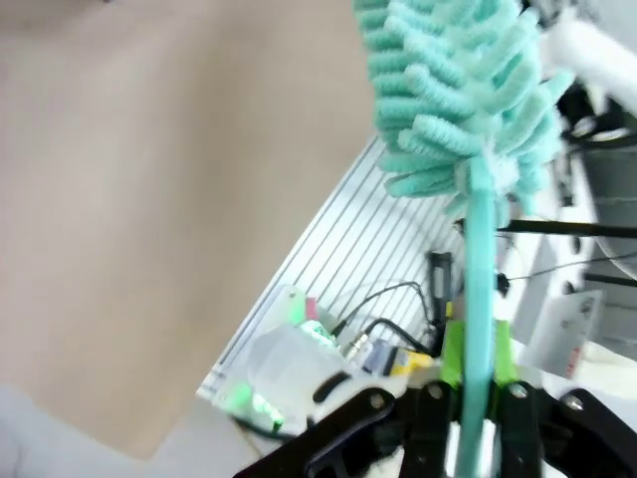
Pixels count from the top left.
The spot at x=183, y=352 lies at roughly thirty-eight centimetres from the camera.
The distance between the lens and the spot at x=390, y=444 is ten centimetres.
The distance between the lens and the spot at x=453, y=42 is thirteen centimetres.
Of the spot at x=173, y=139 and the spot at x=425, y=185, the one farther from the camera is the spot at x=173, y=139.
